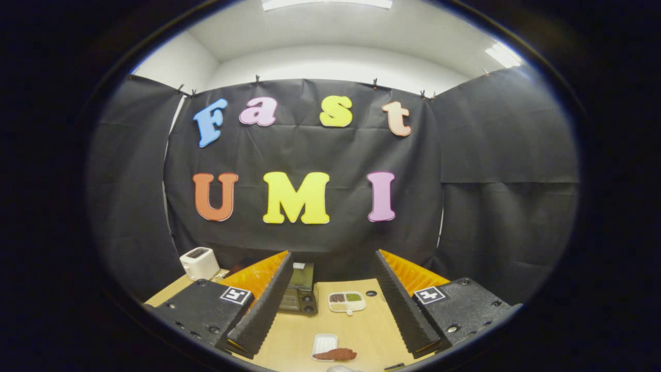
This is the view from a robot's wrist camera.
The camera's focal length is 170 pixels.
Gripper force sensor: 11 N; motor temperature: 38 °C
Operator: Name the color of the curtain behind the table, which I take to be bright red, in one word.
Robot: Black
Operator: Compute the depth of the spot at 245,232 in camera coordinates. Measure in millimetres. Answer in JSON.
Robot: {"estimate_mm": 783}
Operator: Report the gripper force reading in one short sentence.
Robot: The gripper force is 11 N.
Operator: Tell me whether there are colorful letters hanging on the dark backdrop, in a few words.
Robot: Yes, there are.
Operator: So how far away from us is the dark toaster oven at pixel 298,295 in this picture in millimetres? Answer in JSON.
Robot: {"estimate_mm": 413}
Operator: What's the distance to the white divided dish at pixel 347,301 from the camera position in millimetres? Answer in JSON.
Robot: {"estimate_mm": 555}
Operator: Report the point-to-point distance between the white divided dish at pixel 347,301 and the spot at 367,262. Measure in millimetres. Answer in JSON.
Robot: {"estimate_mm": 328}
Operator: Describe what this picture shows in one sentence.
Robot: A fisheye view shows two gripper fingers over a wooden table with a white appliance, a dark oven and a divided dish, in front of a curtain with letters spelling "Fast UMI".
